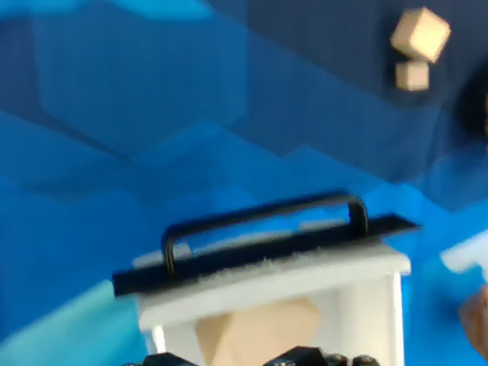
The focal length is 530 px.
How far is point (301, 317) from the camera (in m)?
0.363
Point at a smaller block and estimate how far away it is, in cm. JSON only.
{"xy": [413, 71], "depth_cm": 47.4}
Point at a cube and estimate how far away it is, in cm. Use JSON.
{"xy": [423, 30], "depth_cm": 45.4}
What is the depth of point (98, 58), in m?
0.430
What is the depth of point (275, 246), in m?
0.346
